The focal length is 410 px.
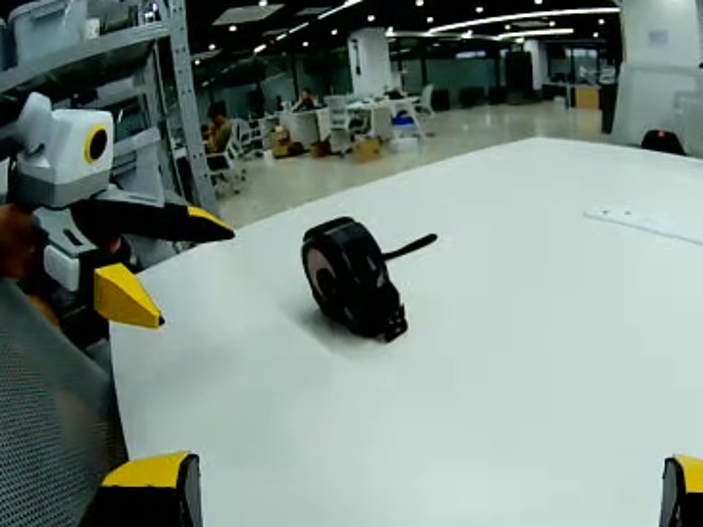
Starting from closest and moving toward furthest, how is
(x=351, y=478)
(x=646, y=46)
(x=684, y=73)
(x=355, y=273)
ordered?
(x=351, y=478) → (x=355, y=273) → (x=684, y=73) → (x=646, y=46)

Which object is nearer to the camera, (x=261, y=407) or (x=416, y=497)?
(x=416, y=497)

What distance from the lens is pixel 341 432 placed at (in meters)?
0.24

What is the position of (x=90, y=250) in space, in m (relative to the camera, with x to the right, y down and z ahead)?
(-0.153, -0.007, 0.201)

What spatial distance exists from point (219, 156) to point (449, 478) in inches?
174.90

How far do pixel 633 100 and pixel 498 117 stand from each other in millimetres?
4118

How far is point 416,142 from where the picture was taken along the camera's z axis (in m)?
4.50

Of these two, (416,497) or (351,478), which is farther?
(351,478)

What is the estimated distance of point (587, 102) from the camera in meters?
4.62

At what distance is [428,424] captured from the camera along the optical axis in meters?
0.23

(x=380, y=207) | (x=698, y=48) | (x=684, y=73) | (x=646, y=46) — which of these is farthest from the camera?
(x=646, y=46)

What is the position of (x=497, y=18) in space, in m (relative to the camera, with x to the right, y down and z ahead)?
(1.910, -3.540, 4.756)

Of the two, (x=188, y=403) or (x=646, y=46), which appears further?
(x=646, y=46)

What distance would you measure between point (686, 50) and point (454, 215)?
5.07 metres

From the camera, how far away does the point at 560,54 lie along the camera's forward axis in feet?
15.21

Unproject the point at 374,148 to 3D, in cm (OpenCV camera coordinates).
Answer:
(23.8, -132.4, 456.1)

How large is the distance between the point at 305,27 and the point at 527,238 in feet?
20.13

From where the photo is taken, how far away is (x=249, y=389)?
0.953 feet

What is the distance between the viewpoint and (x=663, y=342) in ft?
0.76

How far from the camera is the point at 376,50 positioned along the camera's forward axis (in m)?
5.29

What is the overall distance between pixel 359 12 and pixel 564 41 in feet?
9.92

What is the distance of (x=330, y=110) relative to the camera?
4966 millimetres

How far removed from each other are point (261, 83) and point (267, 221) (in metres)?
5.75
